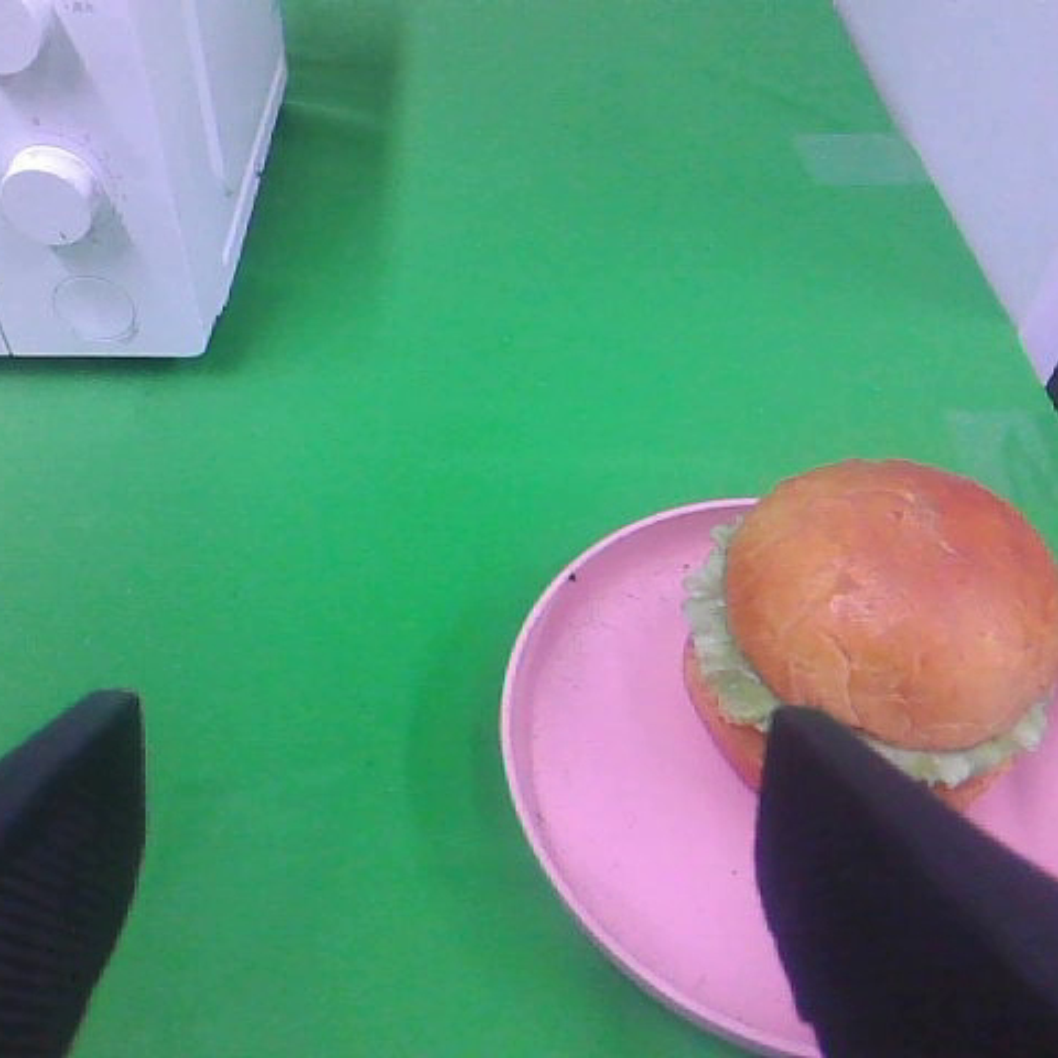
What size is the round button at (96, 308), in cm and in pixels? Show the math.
Actual size: about 3.5 cm
Endpoints: (56, 308), (135, 308)
Apparent size = 135 - 56 = 79 px
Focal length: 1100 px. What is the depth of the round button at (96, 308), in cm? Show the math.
Distance = focal length * actual size / apparent size = 1100 * 3.5 / 79 = 48.7 cm
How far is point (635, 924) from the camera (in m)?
0.347
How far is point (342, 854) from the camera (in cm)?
36.8
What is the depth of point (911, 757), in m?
0.328
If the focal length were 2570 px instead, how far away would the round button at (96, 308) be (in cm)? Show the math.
Distance = focal length * actual size / apparent size = 2570 * 3.5 / 79 = 113.9 cm
